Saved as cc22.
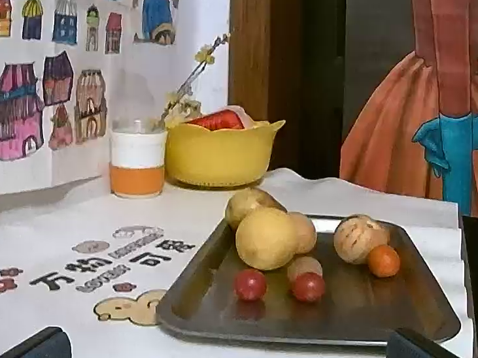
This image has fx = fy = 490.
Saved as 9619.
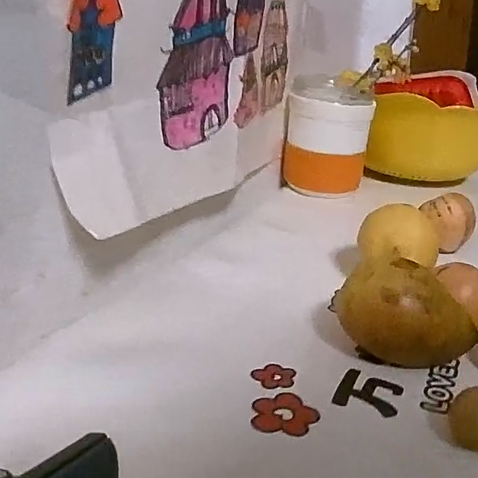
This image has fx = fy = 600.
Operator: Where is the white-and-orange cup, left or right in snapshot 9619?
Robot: Right.
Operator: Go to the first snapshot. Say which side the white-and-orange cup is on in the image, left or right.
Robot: Left.
